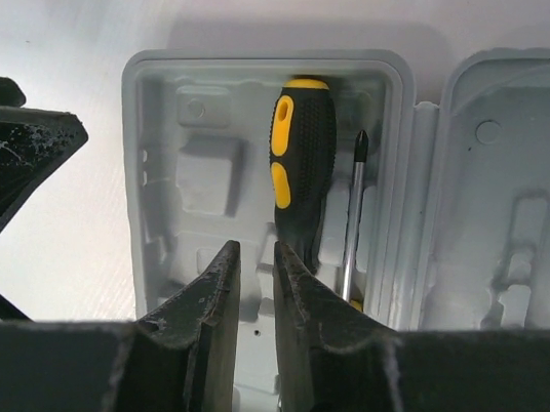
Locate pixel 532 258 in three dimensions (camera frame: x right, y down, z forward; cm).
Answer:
(10.0, 2.1, 15.9)

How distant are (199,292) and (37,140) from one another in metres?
0.09

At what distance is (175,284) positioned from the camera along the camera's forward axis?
0.21 m

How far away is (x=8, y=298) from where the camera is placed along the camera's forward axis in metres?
0.27

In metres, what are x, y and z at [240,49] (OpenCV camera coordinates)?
(-0.015, -0.069, 0.177)

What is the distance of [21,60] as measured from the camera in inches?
8.39

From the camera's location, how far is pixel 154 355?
0.04 m

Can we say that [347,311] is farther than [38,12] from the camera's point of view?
No

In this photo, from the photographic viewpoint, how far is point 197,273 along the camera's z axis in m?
0.21

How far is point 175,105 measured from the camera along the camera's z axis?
0.19 meters

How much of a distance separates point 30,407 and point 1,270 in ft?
0.95

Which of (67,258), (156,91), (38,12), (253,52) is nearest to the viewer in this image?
(253,52)

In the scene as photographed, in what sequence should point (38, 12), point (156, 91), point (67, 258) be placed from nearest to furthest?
point (156, 91) < point (38, 12) < point (67, 258)

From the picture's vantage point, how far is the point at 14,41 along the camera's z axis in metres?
0.21

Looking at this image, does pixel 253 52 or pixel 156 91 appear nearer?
pixel 253 52

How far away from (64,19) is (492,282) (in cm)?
23.6

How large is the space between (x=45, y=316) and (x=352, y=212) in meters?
0.22

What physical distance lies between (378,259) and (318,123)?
0.192 ft

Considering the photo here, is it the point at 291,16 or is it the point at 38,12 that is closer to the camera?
the point at 291,16

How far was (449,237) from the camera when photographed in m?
0.17

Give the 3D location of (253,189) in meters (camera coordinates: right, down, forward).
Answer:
(-0.010, -0.008, 0.186)

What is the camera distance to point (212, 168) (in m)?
0.18

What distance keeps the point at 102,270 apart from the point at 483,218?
0.20 metres
